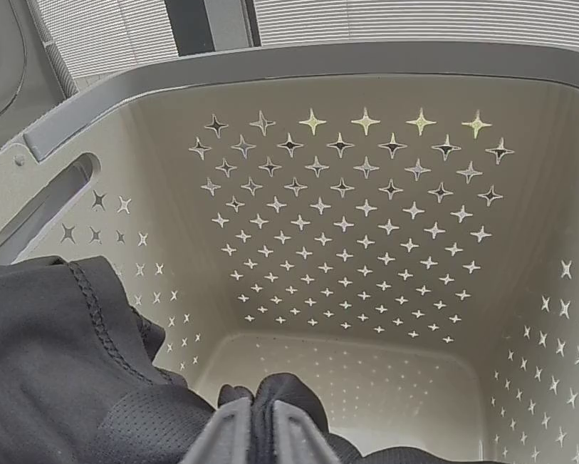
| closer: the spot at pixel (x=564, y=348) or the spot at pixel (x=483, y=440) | the spot at pixel (x=564, y=348) |
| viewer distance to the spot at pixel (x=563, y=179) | 223 millimeters |
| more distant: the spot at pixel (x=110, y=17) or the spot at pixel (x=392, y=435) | the spot at pixel (x=110, y=17) |
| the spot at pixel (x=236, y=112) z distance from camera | 282 millimeters |
